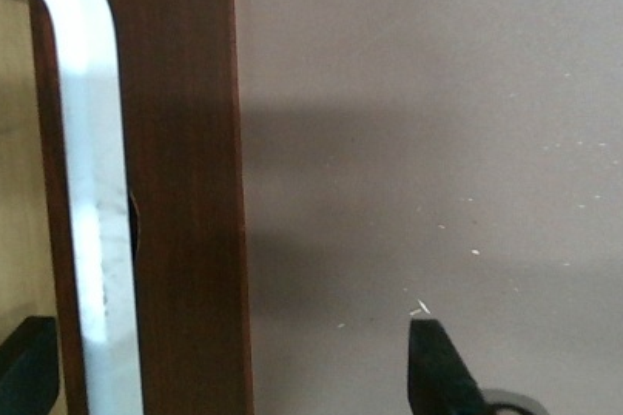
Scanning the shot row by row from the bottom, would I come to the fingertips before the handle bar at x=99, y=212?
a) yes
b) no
a
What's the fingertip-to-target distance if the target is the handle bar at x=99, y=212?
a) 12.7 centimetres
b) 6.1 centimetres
b
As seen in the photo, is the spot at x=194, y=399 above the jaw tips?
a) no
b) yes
a
